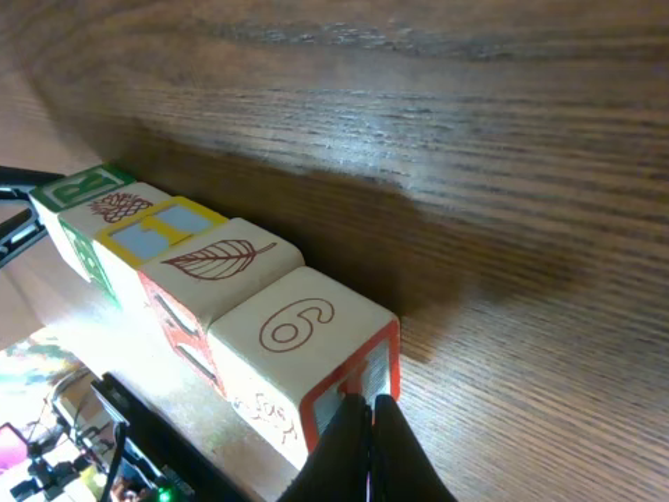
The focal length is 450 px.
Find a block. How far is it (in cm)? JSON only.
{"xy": [305, 342], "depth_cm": 8.8}
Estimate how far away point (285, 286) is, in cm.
10.2
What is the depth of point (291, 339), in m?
0.089
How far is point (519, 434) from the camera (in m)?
0.101
